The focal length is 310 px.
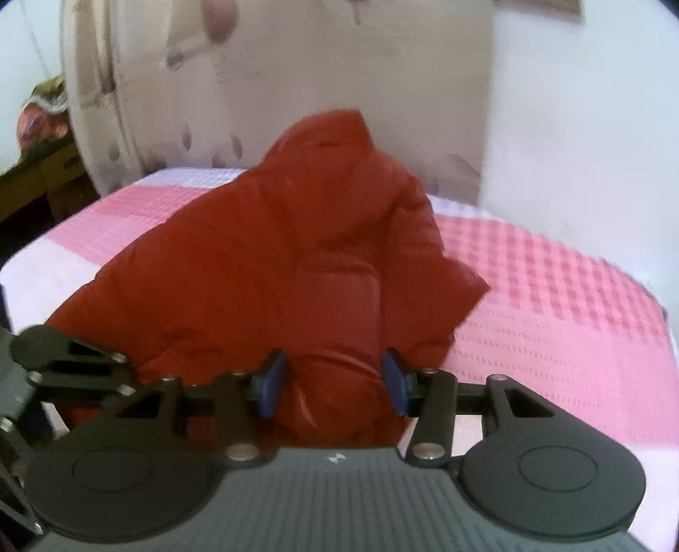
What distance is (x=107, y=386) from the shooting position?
0.449 feet

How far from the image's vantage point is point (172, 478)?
0.044m

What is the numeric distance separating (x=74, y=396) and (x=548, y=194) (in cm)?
54.8

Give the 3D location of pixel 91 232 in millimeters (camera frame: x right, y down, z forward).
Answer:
(-503, -102, 505)

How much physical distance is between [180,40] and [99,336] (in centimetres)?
70.5

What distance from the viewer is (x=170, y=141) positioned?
72.4cm

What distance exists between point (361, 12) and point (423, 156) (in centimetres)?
24.0

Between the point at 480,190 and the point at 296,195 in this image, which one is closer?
the point at 296,195

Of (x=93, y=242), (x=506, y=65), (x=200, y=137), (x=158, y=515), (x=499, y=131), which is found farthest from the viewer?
(x=200, y=137)

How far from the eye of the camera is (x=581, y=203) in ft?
1.146

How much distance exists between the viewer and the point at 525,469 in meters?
0.046

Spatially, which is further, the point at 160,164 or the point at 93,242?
the point at 160,164

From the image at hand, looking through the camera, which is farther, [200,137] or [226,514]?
[200,137]

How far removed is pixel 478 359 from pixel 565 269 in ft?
0.728

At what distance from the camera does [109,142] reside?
901mm

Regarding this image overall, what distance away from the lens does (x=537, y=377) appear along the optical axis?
0.230 meters

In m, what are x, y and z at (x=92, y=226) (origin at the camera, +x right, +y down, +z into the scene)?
(-0.522, -0.118, 0.525)

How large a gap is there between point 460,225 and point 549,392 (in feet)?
0.927

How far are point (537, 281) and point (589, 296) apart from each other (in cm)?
7.8

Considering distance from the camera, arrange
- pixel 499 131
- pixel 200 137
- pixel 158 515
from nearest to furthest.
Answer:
pixel 158 515 → pixel 499 131 → pixel 200 137

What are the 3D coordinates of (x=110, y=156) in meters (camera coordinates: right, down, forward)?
(-0.877, -0.488, 0.930)

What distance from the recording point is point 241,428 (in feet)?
0.212

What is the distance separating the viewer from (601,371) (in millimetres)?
221
